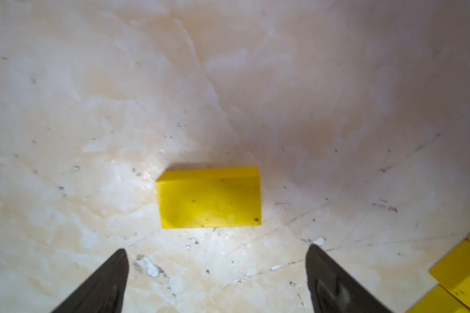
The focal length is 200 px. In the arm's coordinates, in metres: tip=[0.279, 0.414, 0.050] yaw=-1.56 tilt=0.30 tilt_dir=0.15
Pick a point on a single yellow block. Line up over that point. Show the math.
Single yellow block: pixel (209, 199)
Where the gripper would land: (215, 231)
Error right in the picture ≈ -0.003 m
Error up in the picture ≈ 0.018 m
Picture right, in the arm's axes = (cos(yaw), sin(yaw)) = (cos(-1.56), sin(-1.56)) = (0.011, -1.000)
Picture up, in the arm's axes = (-sin(yaw), cos(yaw)) = (1.000, 0.011)
Move = error right × picture right + error up × picture up = -0.003 × (0.011, -1.000) + 0.018 × (1.000, 0.011) = (0.018, 0.003) m
Target = tip + move = (0.279, 0.414) + (0.018, 0.003) = (0.297, 0.417) m
Distance to move = √(0.018² + 0.003²) = 0.018 m
Lined up before the move (within 0.02 m)? 0.018 < 0.02, so yes
